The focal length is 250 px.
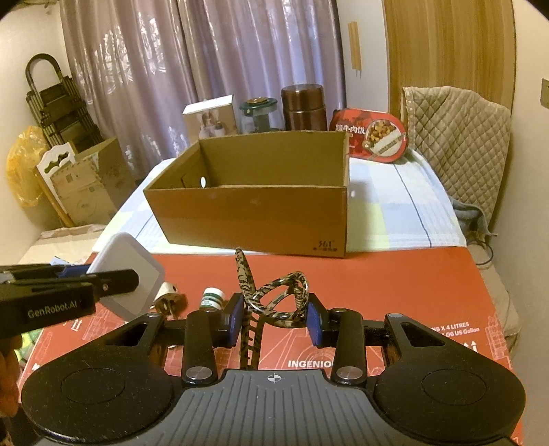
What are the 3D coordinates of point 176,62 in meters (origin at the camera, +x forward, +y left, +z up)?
(1.234, 0.604, 1.081)

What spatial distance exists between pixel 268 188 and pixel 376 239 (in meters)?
0.207

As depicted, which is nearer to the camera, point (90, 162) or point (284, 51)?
point (90, 162)

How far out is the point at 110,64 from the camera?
1.182m

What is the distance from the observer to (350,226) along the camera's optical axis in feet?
1.447

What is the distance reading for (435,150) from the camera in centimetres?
60.2

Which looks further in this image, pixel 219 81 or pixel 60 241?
pixel 219 81

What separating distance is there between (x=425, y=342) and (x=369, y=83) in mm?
956

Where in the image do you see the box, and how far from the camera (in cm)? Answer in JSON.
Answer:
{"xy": [254, 220], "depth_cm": 37.8}

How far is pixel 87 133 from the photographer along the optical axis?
1473 millimetres

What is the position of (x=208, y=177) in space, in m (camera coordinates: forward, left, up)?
(0.600, 0.159, 0.145)

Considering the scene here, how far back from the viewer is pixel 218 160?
1.850 ft

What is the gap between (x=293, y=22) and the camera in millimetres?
1016

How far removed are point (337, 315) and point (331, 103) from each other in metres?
1.554

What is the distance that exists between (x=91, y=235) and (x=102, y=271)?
3.936 feet

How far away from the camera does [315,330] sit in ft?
0.322

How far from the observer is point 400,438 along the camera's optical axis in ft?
0.110

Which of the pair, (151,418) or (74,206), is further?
(74,206)

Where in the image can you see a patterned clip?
[275, 298]
